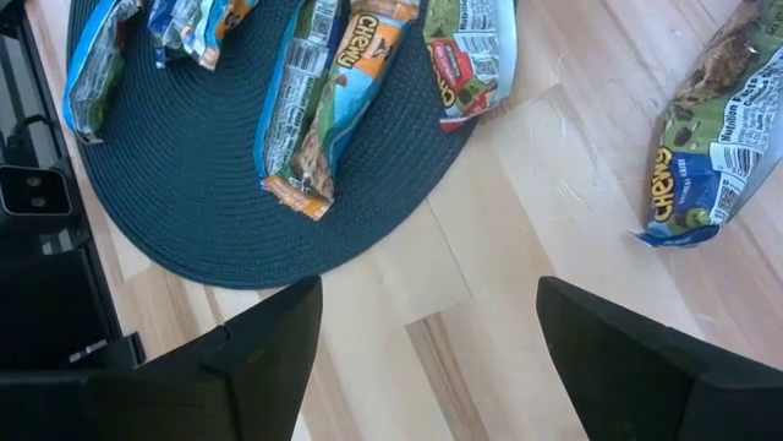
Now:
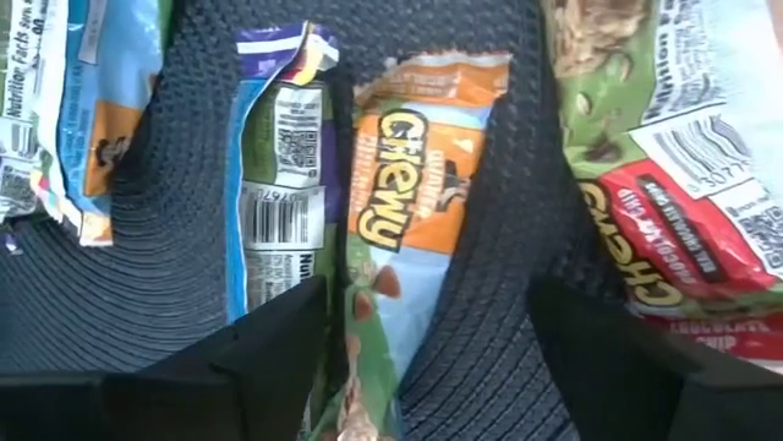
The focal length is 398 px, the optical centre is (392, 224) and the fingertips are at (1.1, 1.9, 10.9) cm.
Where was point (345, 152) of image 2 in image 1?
[341, 32]
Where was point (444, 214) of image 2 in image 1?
[374, 59]
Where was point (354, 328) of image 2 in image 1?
[323, 99]
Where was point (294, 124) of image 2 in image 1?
[322, 12]
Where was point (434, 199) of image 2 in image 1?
[372, 52]
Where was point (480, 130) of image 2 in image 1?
[399, 29]
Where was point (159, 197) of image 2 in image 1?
[243, 56]
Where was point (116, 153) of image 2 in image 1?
[233, 22]
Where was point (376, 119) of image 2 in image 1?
[357, 17]
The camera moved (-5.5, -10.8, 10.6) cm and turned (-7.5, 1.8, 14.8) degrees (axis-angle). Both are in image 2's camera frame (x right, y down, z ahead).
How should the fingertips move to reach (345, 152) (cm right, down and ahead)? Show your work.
In image 1: (341, 32)
Lens distortion: small
Without the rotation = (341, 32) rotated by (7.5, -1.8, -14.8) degrees = (266, -15)
Disparity in y = -15 − 152 = -167 px
Pixels from centre = -15 − 224 = -239 px
Depth = (focal length × move down − pixels from centre × move ahead) ÷ disparity = (398 × (-10.8) − (-239) × 10.6) ÷ (-167) = (-4298.4 − (-2533.4)) ÷ (-167) = -1765 ÷ (-167) = 10.6 cm
Right of the camera = (x − centre x) × depth ÷ focal length = (345 − 392) × 10.6 ÷ 398 = -1.3 cm
Down from the camera = (y − centre y) × depth ÷ focal length = (152 − 224) × 10.6 ÷ 398 = -1.9 cm
Offset = (right, down, depth) − fingertips = (-1.3, -1.9, 10.6) − (1.1, 1.9, 10.9) = (-2.4, -3.8, -0.3) cm
Between the fingers? no
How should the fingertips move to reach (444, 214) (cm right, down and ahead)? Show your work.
In image 1: (374, 59)
Lens distortion: small
Without the rotation = (374, 59) rotated by (7.5, -1.8, -14.8) degrees = (309, 7)
Disparity in y = 7 − 214 = -207 px
Pixels from centre = 7 − 224 = -217 px
Depth = (focal length × move down − pixels from centre × move ahead) ÷ disparity = (398 × (-10.8) − (-217) × 10.6) ÷ (-207) = (-4298.4 − (-2300.2)) ÷ (-207) = -1998.2 ÷ (-207) = 9.7 cm
Right of the camera = (x − centre x) × depth ÷ focal length = (444 − 392) × 9.7 ÷ 398 = 1.3 cm
Down from the camera = (y − centre y) × depth ÷ focal length = (214 − 224) × 9.7 ÷ 398 = -0.2 cm
Offset = (right, down, depth) − fingertips = (1.3, -0.2, 9.7) − (1.1, 1.9, 10.9) = (0.2, -2.1, -1.2) cm
Between the fingers? no
